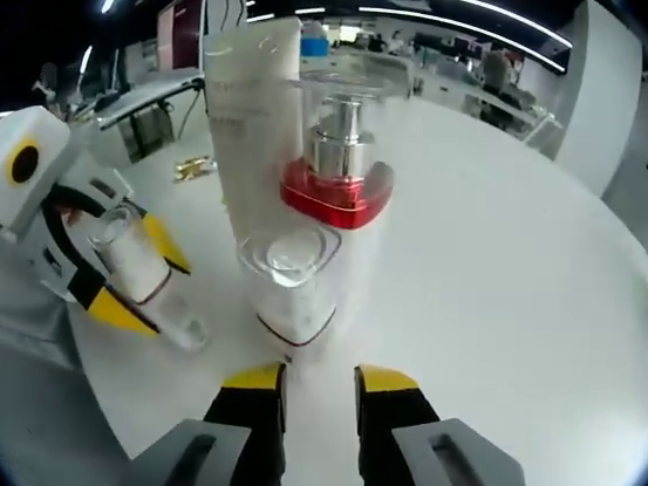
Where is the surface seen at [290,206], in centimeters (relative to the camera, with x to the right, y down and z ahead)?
(-1.3, -1.4, 9.4)

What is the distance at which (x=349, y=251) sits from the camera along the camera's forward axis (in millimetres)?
97

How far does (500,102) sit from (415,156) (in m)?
2.499

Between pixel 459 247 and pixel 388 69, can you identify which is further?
pixel 388 69

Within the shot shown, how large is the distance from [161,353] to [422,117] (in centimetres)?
75.5

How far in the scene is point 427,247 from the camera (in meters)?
0.247

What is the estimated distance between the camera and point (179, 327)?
0.448 feet

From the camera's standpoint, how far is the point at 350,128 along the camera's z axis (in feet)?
0.235

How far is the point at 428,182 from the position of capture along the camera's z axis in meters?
0.342

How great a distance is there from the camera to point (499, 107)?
5.098ft

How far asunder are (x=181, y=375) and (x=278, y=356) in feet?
0.262

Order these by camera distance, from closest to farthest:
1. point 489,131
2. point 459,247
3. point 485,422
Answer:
point 485,422 < point 459,247 < point 489,131

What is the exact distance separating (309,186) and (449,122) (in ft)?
2.441

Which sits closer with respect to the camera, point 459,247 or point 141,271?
point 141,271

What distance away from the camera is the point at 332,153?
78mm

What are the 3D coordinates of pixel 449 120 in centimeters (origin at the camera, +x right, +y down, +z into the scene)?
(39.0, -39.1, 63.9)

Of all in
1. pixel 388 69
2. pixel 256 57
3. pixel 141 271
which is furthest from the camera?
pixel 388 69

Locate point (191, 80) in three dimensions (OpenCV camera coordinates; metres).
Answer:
(-0.276, -0.349, 0.387)

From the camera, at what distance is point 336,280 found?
108mm

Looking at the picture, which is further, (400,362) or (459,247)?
(459,247)

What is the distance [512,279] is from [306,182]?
10.37 inches

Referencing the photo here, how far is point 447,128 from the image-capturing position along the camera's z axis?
1.851ft

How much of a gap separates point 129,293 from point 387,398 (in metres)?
0.136
